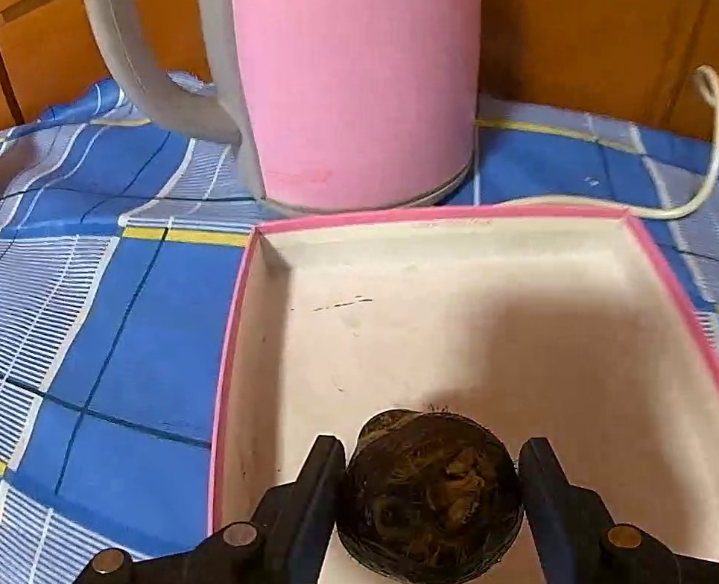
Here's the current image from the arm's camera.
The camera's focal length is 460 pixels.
i need the depth for the surface at (166, 343)
Answer in inches. 8.2 inches
Find the depth of the surface at (463, 330). Answer in inches. 7.7 inches
Taking 1.7 inches as the threshold, is the surface at (398, 506) beyond it from the camera? (Y/N) Y
How far apart are the surface at (460, 314) and the surface at (463, 330) in real space, point to point, in inches? 0.3 inches
